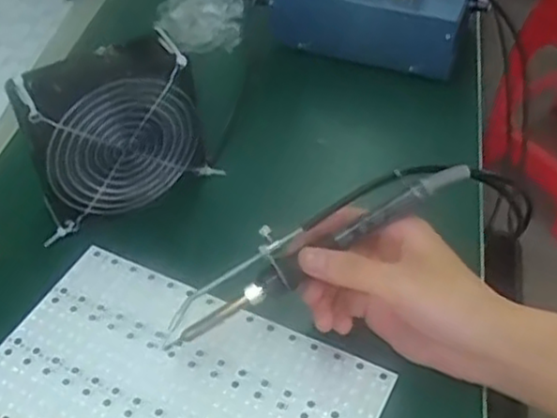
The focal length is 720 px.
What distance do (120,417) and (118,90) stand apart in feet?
0.71

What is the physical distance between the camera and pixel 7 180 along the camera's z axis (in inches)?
22.92

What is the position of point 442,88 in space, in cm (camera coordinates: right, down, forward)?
(14.9, -10.9, 64.9)

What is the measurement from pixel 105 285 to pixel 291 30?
0.31m

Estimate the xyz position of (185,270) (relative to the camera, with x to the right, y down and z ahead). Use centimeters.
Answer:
(-7.3, 4.8, 57.0)

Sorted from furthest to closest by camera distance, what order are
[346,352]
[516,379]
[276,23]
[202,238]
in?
[276,23]
[202,238]
[346,352]
[516,379]

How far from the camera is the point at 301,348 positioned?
466 mm

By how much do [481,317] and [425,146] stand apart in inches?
11.49

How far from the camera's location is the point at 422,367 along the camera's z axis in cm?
44.7

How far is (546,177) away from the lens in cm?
137.4

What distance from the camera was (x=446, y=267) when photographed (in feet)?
1.40

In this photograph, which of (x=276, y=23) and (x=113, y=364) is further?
(x=276, y=23)

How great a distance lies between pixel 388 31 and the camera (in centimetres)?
63.4

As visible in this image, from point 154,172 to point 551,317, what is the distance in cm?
29.5

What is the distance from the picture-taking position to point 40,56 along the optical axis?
721 mm

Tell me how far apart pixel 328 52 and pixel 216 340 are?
1.048 ft

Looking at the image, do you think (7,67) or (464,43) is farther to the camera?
(7,67)

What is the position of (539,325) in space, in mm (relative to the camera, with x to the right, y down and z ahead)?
(151, 67, 416)

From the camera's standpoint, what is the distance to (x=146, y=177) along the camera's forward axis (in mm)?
539

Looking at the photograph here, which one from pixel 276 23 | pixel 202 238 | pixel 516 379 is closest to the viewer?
pixel 516 379

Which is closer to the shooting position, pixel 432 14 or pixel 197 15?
pixel 432 14

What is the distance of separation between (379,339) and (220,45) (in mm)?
364

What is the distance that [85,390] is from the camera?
1.479 ft
